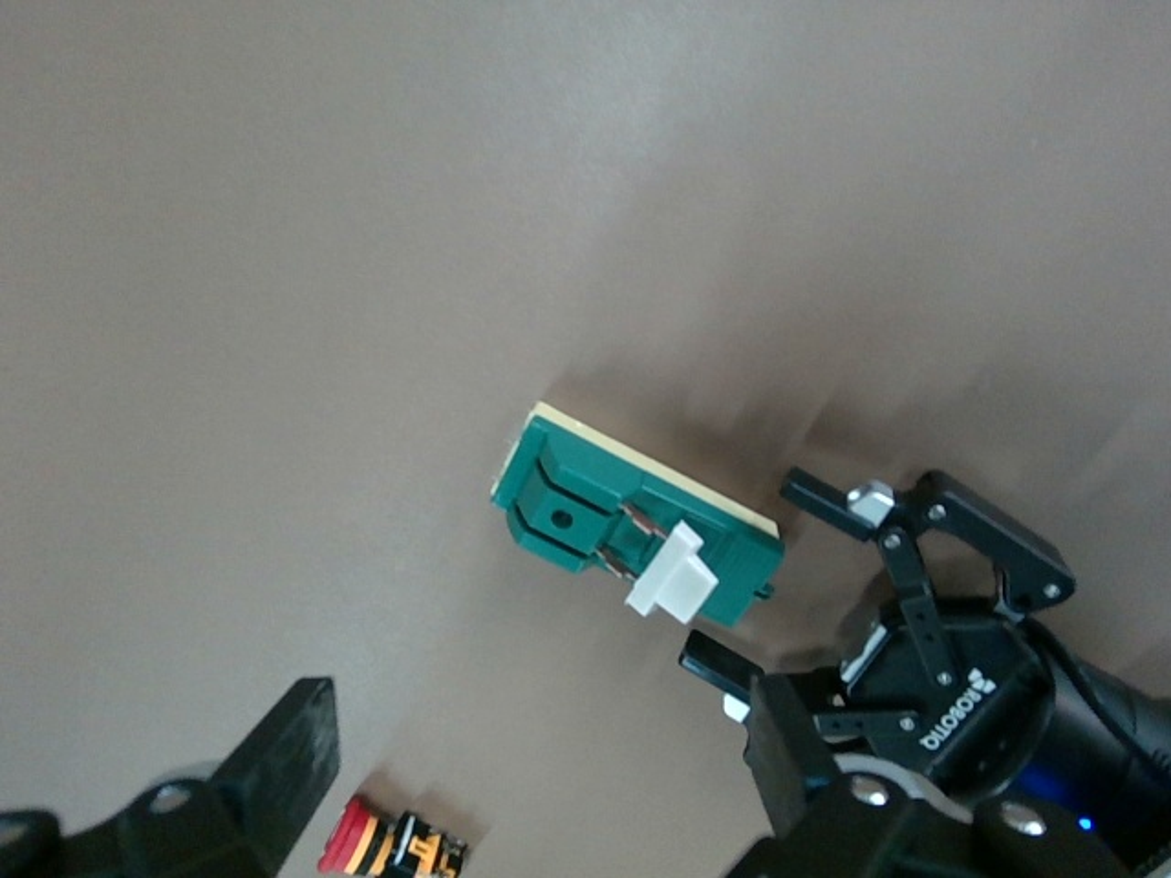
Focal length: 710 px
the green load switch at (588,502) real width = 4.9cm
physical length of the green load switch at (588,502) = 12.3cm
